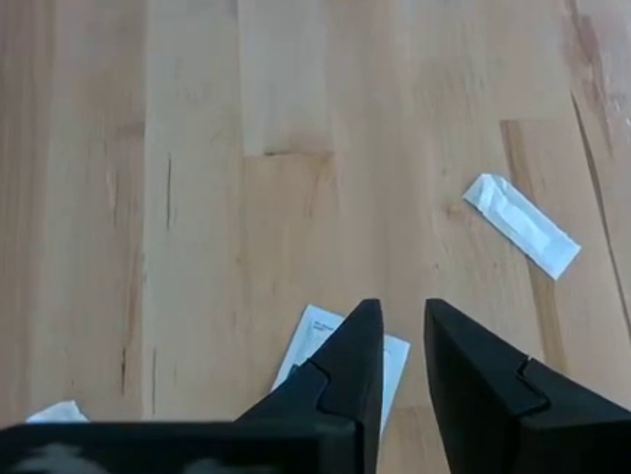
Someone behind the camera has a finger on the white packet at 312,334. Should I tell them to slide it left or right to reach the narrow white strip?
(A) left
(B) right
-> B
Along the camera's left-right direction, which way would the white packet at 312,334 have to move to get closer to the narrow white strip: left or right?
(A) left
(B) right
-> B
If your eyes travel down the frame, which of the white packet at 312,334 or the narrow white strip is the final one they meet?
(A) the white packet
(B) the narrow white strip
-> A
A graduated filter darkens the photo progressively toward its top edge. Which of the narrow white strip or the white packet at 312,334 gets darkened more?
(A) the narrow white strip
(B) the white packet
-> A
